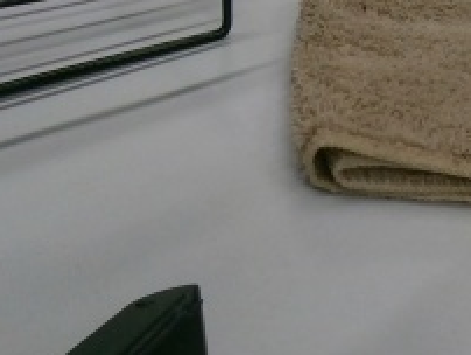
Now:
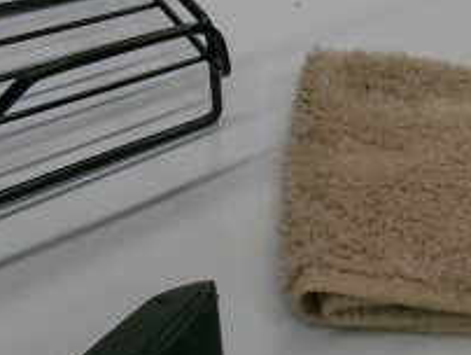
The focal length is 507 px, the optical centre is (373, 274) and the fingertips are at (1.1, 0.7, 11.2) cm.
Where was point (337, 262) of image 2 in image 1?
[346, 125]
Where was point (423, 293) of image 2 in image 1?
[423, 156]
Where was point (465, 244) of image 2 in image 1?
[458, 122]
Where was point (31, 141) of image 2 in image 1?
[51, 44]
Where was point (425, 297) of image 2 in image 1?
[425, 160]
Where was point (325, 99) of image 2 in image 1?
[327, 12]
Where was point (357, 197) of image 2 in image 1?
[360, 85]
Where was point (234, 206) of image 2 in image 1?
[246, 101]
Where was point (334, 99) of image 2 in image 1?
[335, 13]
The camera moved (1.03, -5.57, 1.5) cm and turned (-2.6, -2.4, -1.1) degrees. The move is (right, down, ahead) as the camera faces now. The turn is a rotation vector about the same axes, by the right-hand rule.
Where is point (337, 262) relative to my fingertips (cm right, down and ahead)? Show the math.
Match in image 1: (346, 125)
Lens distortion: small
Corrected for the turn = (346, 125) rotated by (2.6, 2.4, 1.1) degrees = (370, 100)
Parallax in y = 100 − 262 = -162 px
Pixels from centre = 100 − 274 = -174 px
Depth = (focal length × move down − pixels from centre × move ahead) / parallax = (507 × (-5.57) − (-174) × 1.5) / (-162) = (-2823.99 − (-261)) / (-162) = -2562.99 / (-162) = 15.8 cm
Right of the camera = (x − centre x) × depth / focal length = (337 − 373) × 15.8 / 507 = -1.1 cm
Down from the camera = (y − centre y) × depth / focal length = (262 − 274) × 15.8 / 507 = -0.4 cm
From the fingertips = (right, down, depth) − fingertips = (-1.1, -0.4, 15.8) − (1.1, 0.7, 11.2) = (-2.2, -1.1, 4.6) cm
Between the fingers? no
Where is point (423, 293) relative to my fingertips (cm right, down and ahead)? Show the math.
Match in image 1: (423, 156)
Lens distortion: small
Corrected for the turn = (423, 156) rotated by (2.6, 2.4, 1.1) degrees = (448, 132)
Parallax in y = 132 − 293 = -161 px
Pixels from centre = 132 − 274 = -142 px
Depth = (focal length × move down − pixels from centre × move ahead) / parallax = (507 × (-5.57) − (-142) × 1.5) / (-161) = (-2823.99 − (-213)) / (-161) = -2610.99 / (-161) = 16.2 cm
Right of the camera = (x − centre x) × depth / focal length = (423 − 373) × 16.2 / 507 = 1.6 cm
Down from the camera = (y − centre y) × depth / focal length = (293 − 274) × 16.2 / 507 = 0.6 cm
From the fingertips = (right, down, depth) − fingertips = (1.6, 0.6, 16.2) − (1.1, 0.7, 11.2) = (0.5, -0.1, 5.0) cm
Between the fingers? no
